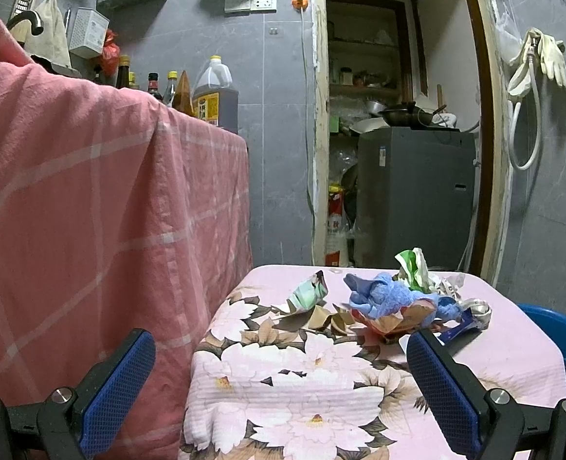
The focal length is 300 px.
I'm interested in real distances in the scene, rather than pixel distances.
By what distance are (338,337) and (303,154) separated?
68.4cm

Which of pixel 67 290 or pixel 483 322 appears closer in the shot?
pixel 67 290

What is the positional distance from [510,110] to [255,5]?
960 millimetres

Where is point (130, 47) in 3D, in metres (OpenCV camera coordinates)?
(-0.534, -0.657, 0.810)

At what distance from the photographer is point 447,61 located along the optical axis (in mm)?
1424

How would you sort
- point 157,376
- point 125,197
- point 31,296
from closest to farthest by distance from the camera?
point 31,296 → point 125,197 → point 157,376

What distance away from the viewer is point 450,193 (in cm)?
128.6

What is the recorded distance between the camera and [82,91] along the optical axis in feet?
0.458

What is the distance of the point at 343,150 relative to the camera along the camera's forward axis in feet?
6.704

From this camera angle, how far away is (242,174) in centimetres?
72.9

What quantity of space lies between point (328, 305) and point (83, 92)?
14.67 inches

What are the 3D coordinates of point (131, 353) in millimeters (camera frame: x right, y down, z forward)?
(-51, 41, 85)

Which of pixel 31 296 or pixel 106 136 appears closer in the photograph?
pixel 31 296

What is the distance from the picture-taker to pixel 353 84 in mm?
2023

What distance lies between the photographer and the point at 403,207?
4.255 ft

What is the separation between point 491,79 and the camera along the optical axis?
2.783 ft

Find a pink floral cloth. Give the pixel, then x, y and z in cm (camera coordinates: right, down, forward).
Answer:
(305, 404), at (2.0, 15.0, 22.5)

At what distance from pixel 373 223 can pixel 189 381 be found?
4.528 feet
